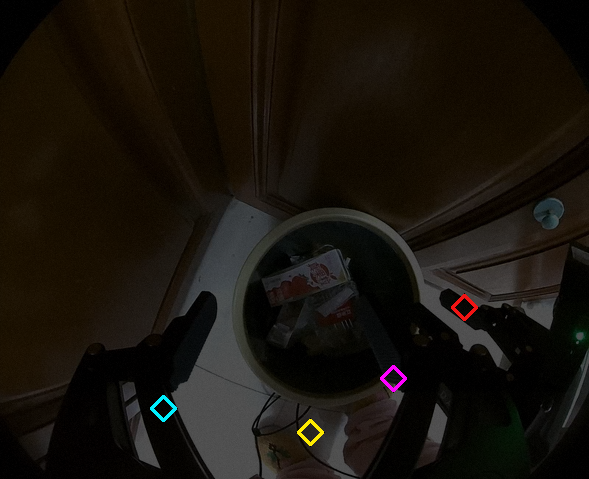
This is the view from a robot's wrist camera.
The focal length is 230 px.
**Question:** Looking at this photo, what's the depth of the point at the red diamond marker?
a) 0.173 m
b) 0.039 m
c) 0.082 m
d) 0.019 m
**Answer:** a)

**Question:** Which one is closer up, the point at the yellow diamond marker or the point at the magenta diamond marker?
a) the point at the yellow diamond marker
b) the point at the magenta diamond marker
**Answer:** b)

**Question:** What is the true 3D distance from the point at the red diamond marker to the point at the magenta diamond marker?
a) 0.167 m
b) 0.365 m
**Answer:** a)

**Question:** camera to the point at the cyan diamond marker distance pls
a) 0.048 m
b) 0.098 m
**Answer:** a)

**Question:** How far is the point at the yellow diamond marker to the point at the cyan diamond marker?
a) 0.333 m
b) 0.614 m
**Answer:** b)

